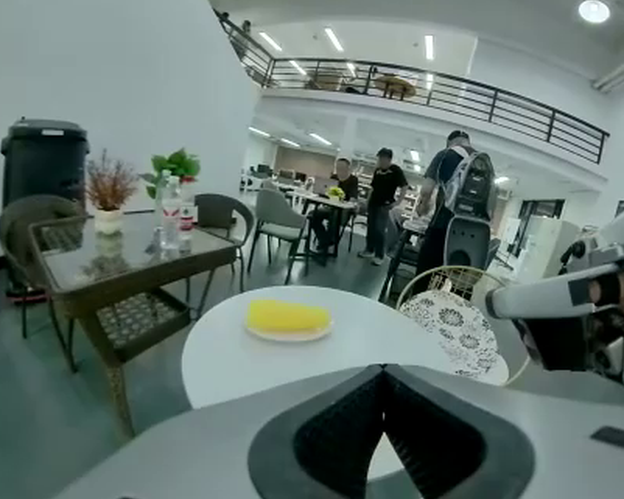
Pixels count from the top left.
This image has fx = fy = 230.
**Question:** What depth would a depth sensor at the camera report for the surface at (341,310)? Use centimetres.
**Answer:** Estimated at 56.8 cm.

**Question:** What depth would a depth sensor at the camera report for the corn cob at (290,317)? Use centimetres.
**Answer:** Estimated at 44.7 cm.

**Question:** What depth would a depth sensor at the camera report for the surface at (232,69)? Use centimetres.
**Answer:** Estimated at 272.6 cm.

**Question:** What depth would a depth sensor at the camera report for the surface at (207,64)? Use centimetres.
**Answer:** Estimated at 238.1 cm.

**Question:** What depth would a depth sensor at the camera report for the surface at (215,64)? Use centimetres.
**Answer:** Estimated at 247.2 cm.

